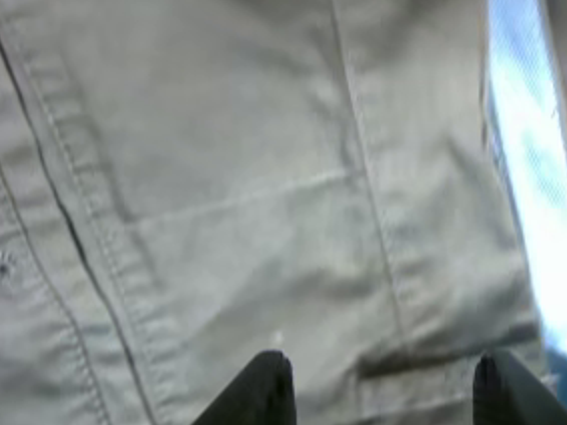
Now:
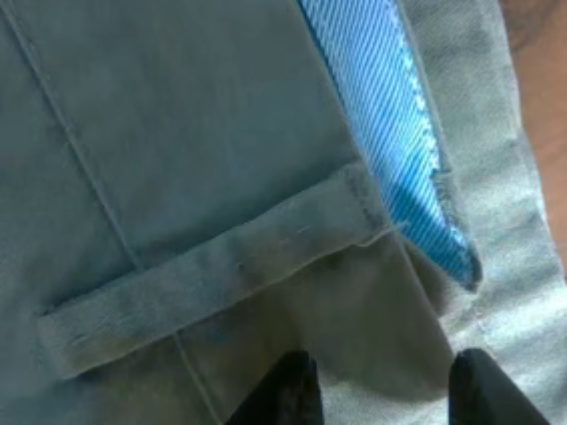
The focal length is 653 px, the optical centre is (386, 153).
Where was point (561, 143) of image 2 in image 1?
out of view
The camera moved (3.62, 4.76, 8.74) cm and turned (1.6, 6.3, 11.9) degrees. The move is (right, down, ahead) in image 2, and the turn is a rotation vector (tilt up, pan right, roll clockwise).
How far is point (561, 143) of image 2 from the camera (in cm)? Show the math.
Same point in image 1: out of view, so can't triangulate
Depth ≈ 13.2 cm
